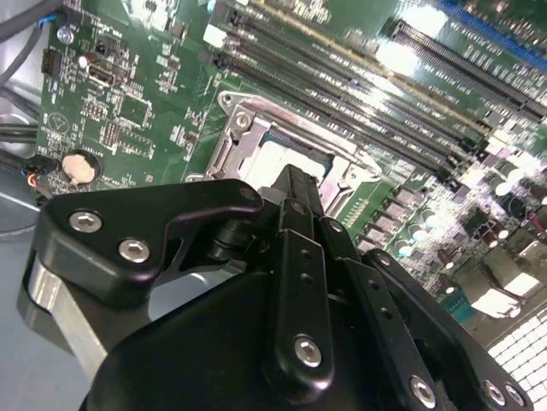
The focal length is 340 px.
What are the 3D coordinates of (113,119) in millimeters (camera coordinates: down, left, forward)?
(-49, 93, 196)

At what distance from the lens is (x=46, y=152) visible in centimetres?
21.1

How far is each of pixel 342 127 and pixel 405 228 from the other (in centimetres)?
8.2

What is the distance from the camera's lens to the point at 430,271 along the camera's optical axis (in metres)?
0.235

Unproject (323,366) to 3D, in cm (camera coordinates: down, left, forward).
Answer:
(3.0, -0.9, 6.2)

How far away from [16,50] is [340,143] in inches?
7.68

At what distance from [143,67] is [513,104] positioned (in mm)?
191

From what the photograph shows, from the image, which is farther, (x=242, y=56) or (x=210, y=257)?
(x=242, y=56)

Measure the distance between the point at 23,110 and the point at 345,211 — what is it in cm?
21.3

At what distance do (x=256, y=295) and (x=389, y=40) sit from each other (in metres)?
0.145

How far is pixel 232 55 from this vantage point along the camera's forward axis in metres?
0.169

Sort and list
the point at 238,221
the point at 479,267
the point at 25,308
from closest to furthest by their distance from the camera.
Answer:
1. the point at 25,308
2. the point at 238,221
3. the point at 479,267

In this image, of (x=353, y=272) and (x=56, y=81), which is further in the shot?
(x=56, y=81)

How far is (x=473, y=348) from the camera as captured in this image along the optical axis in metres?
0.090

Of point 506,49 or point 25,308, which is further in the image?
point 506,49

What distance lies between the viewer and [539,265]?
0.204m

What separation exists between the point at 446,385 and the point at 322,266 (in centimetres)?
4.4

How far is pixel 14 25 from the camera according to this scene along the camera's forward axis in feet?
0.461

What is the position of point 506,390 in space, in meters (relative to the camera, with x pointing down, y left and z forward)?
(0.045, -0.056, 0.080)

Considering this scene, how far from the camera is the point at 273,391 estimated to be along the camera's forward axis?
2.36 inches

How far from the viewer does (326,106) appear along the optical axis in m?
0.181

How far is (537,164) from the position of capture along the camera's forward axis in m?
0.191

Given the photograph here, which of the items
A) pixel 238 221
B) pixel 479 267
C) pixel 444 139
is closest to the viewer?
pixel 238 221
